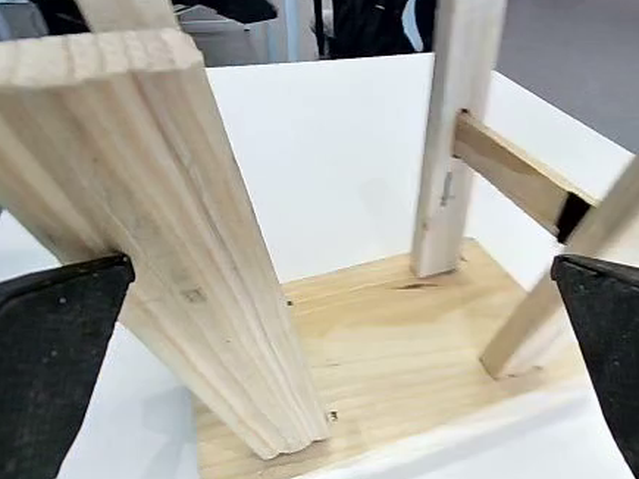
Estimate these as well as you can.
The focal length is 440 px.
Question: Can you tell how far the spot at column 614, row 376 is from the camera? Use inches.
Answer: Roughly 3.1 inches

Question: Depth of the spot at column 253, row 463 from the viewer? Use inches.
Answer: Roughly 8.6 inches

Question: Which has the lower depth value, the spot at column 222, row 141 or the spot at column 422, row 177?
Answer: The spot at column 222, row 141

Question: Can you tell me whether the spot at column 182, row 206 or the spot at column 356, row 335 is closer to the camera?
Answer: The spot at column 182, row 206

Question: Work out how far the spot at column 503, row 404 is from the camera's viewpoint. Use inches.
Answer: Roughly 9.5 inches

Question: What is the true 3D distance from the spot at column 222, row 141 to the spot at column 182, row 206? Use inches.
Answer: Roughly 0.6 inches

